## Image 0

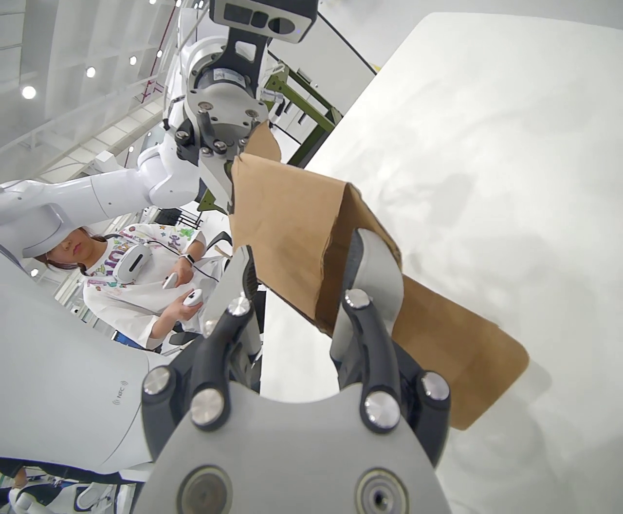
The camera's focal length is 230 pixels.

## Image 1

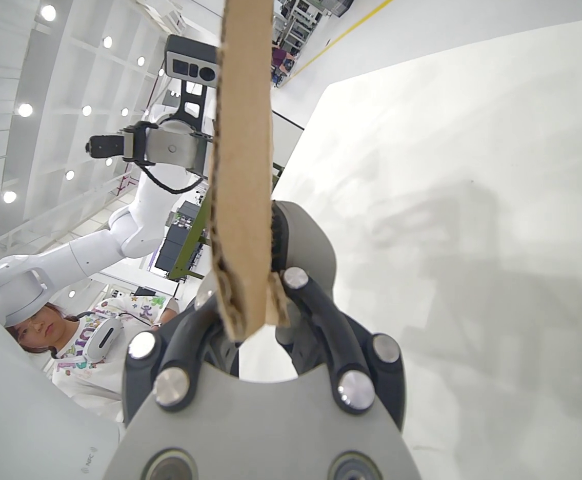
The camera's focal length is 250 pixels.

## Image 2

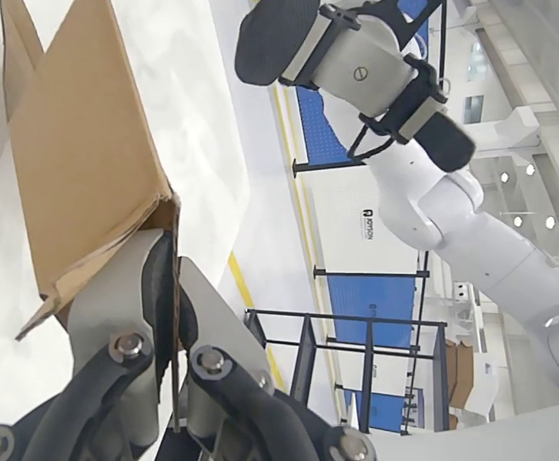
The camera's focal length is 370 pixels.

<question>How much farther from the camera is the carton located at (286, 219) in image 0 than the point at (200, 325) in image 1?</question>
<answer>2.1 in.</answer>
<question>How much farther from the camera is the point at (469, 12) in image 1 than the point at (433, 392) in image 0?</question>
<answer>36.0 in.</answer>
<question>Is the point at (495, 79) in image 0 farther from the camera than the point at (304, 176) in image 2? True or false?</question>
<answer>False.</answer>
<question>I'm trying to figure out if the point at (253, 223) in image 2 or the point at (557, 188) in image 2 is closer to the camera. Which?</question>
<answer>The point at (253, 223) in image 2.</answer>
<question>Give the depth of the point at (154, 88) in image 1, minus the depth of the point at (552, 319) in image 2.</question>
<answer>219.7 in.</answer>
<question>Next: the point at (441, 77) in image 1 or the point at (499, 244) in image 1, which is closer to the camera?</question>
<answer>The point at (499, 244) in image 1.</answer>
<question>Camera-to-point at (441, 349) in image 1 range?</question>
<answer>6.7 in.</answer>
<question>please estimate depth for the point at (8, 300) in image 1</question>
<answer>16.2 in.</answer>
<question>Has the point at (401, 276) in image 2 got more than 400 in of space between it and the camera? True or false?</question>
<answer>False.</answer>
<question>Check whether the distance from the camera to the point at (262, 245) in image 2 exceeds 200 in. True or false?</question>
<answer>False.</answer>
